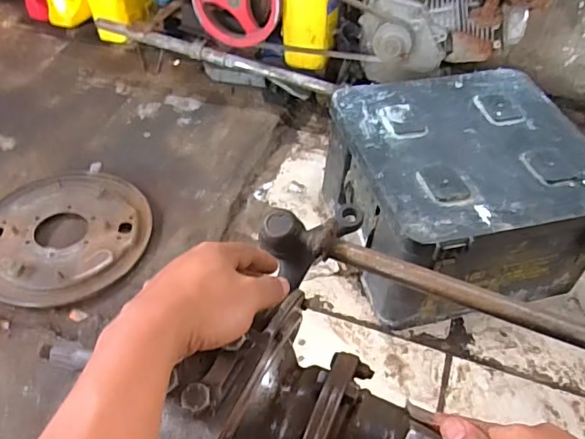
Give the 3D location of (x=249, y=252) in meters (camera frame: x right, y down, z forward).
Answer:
(-0.034, 0.026, 0.411)

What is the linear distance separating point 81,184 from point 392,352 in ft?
2.08

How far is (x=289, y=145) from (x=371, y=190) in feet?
1.21

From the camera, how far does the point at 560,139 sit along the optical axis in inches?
33.04

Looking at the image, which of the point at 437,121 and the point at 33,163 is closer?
the point at 437,121

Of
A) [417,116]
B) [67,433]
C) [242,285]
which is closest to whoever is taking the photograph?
[67,433]

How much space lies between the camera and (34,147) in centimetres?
104.8

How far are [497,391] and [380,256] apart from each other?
422 millimetres

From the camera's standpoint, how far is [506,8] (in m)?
0.99

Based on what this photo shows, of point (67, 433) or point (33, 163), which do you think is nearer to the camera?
point (67, 433)

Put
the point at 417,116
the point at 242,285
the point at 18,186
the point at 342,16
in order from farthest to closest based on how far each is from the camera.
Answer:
the point at 342,16
the point at 18,186
the point at 417,116
the point at 242,285

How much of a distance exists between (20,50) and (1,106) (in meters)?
0.21

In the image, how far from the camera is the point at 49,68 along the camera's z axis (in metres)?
1.23

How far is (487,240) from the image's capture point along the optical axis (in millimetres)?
711

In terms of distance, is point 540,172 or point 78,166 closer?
point 540,172

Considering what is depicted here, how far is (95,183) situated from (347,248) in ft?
2.07

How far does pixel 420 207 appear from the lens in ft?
2.40

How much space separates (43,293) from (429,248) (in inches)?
23.27

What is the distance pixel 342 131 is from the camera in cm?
86.0

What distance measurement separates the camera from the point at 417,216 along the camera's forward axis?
0.72 meters

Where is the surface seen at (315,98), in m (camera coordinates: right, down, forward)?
(0.053, -0.272, 1.200)

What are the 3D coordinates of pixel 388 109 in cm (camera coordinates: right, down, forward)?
(15.7, -17.8, 86.5)

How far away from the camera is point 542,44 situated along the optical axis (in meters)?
1.20
